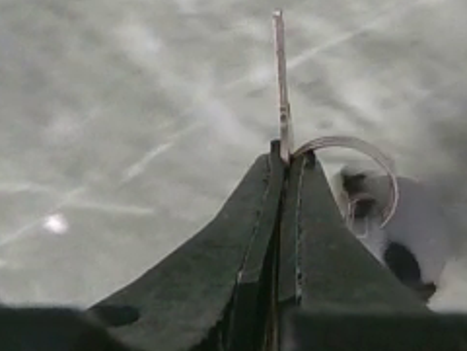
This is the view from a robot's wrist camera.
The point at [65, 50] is 0.0 centimeters above the table.
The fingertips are 4.8 centimeters off the table.
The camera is 15.3 centimeters above the table.
